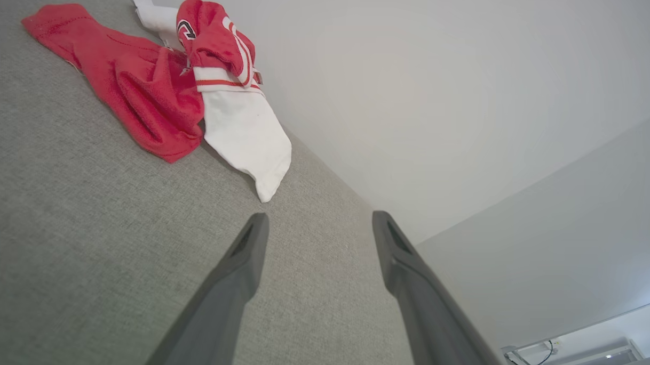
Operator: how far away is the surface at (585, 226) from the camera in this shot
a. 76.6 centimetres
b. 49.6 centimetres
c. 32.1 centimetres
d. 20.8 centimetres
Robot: a
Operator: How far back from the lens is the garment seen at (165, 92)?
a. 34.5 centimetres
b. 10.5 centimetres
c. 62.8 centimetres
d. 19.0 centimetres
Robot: d
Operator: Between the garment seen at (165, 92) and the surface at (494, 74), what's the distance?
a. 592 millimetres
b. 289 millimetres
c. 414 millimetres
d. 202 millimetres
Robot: a
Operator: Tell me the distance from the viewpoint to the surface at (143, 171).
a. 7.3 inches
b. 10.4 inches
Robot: a
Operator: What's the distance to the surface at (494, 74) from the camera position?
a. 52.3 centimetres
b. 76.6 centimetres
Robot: a
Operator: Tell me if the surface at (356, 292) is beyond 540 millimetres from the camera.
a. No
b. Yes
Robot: a
